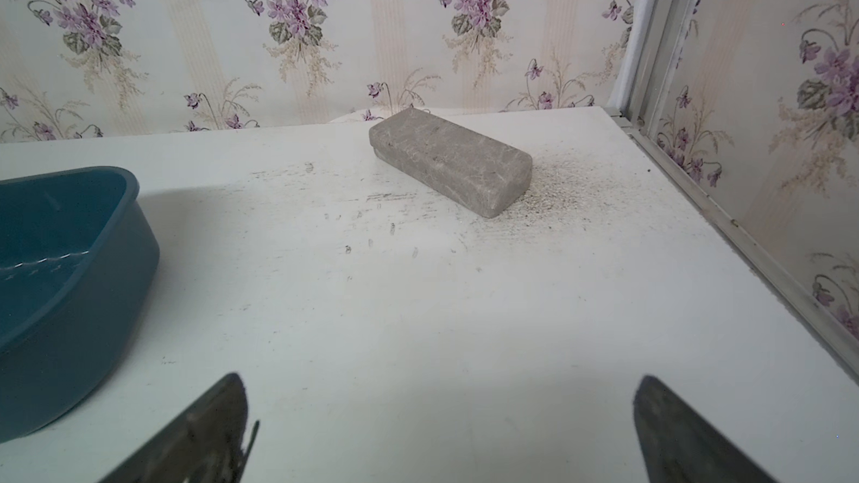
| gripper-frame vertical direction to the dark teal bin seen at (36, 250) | down |
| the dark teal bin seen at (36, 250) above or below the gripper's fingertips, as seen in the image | above |
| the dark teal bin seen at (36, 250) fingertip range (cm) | 37.1 |
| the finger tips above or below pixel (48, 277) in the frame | below |
